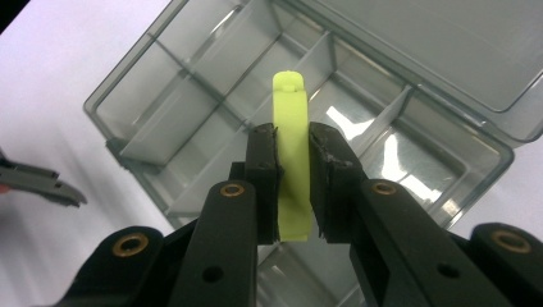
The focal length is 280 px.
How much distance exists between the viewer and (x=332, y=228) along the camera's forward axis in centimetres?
7.9

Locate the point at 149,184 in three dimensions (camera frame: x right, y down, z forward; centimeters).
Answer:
(-7.0, 1.8, 16.0)

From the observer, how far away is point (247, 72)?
0.195 meters

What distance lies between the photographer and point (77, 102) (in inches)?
9.48

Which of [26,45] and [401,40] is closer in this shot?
[401,40]

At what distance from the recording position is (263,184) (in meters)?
0.074

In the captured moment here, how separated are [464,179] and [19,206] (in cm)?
33.2

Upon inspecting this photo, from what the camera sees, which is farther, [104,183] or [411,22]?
[104,183]

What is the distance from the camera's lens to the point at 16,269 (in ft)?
0.738

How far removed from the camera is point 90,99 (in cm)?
17.9

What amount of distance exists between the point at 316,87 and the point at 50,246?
23.8cm

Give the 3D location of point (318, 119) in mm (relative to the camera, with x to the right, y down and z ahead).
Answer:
(29, -21, 175)

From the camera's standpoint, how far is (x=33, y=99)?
25.8 centimetres

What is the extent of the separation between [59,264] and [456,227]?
0.273 m

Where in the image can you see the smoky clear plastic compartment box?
[192, 77]

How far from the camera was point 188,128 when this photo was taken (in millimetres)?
191

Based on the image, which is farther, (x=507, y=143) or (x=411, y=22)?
(x=411, y=22)

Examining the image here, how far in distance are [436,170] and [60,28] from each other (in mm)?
340
